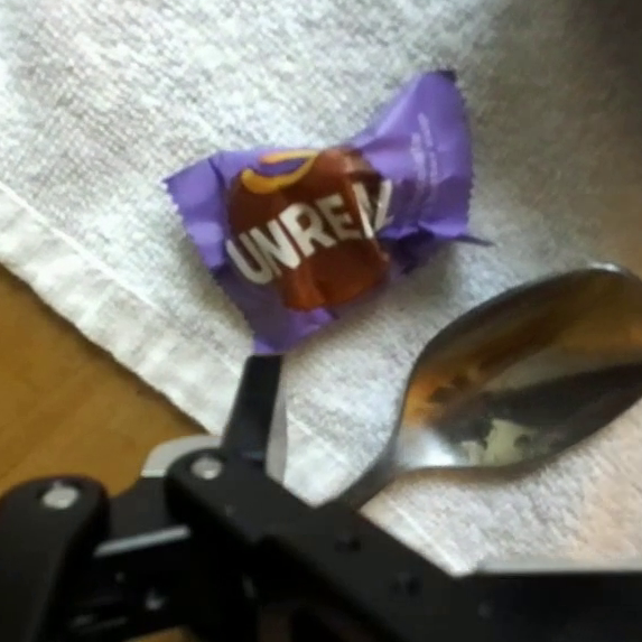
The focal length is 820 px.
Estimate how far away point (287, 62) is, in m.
0.181
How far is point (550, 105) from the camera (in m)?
0.179
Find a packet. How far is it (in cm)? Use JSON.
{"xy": [331, 219], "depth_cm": 16.3}
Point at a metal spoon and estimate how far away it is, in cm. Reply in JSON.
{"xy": [531, 374], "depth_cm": 17.1}
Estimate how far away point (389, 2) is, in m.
0.177
